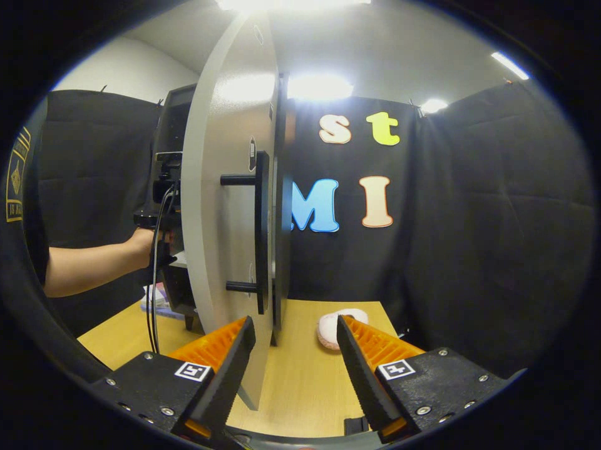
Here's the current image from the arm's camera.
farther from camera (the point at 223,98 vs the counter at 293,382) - the counter at 293,382
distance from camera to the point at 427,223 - 34.1 inches
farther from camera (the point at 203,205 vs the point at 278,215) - the point at 278,215
